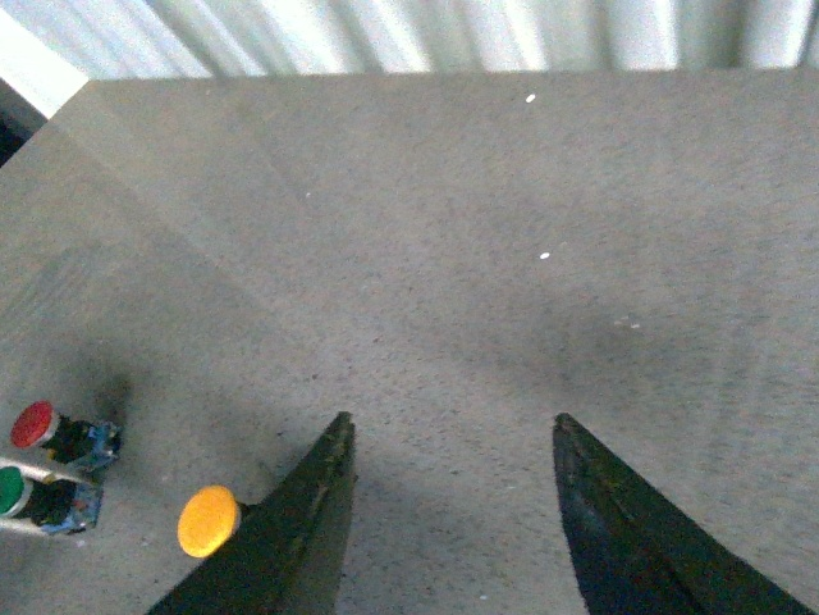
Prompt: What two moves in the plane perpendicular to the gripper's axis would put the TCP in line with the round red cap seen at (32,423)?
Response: left 29.6 centimeters; down 19.5 centimeters

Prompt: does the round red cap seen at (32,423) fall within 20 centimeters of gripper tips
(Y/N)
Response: N

